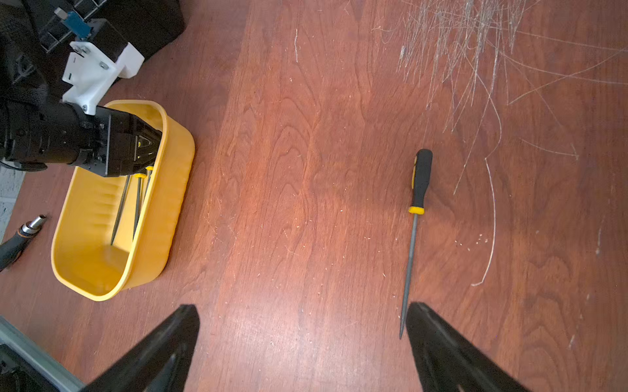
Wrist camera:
Give me the depth of point (x=238, y=46).
A. 35 centimetres
B. 21 centimetres
A

Which sits closer to the camera, point (x=132, y=121) or point (x=419, y=194), in this frame?
A. point (x=132, y=121)
B. point (x=419, y=194)
B

Compared with point (x=488, y=102), is point (x=75, y=200) farther from the camera?
A. No
B. Yes
B

